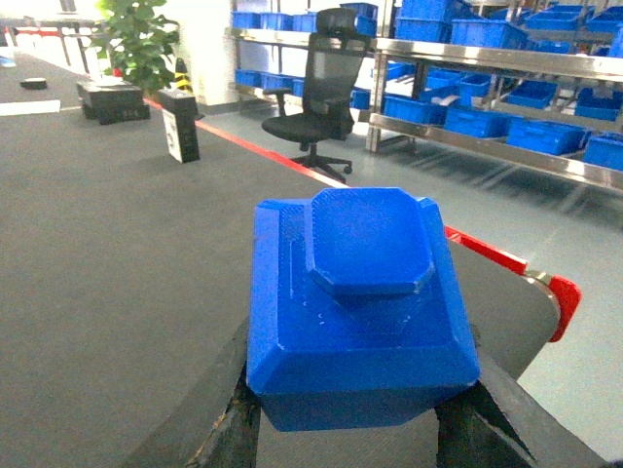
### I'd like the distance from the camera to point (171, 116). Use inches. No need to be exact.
31 in

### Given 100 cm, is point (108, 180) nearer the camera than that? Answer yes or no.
yes

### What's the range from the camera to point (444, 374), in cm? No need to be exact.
7 cm

